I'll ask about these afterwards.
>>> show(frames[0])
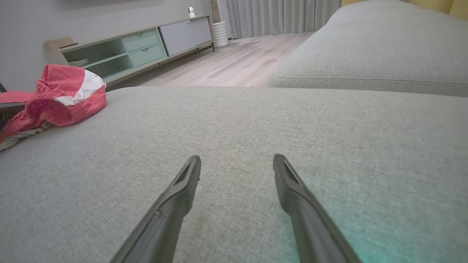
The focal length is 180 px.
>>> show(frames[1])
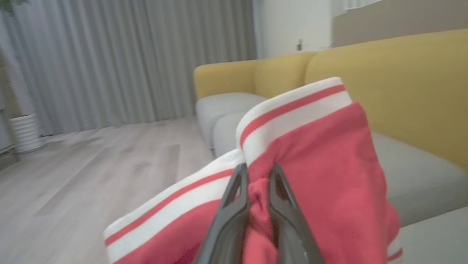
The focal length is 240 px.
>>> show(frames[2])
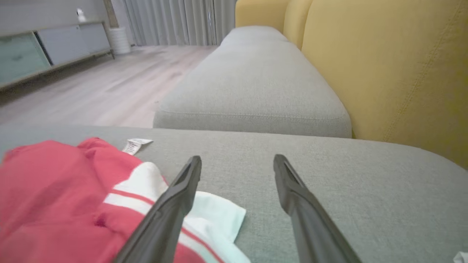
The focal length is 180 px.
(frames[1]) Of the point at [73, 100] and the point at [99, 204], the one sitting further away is the point at [73, 100].
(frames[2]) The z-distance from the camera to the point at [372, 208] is 0.194 m.
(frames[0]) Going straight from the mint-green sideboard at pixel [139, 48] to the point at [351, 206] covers 2.315 m.
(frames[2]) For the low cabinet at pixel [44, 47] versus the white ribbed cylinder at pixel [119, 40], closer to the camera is the low cabinet.
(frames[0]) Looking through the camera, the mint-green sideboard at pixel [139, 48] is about 1.856 m away.
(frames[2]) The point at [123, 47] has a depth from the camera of 2.699 m.
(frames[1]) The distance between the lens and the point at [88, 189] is 1.505 m.
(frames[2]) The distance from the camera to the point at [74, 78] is 1.870 m.
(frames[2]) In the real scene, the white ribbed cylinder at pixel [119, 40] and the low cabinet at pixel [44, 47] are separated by 1.201 m, point to point.
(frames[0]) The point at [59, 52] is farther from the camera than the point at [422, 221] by 1.331 m.
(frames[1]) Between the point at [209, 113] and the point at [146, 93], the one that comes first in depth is the point at [209, 113].
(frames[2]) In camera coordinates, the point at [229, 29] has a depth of 3.062 m.
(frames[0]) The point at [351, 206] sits 0.091 m from the camera.
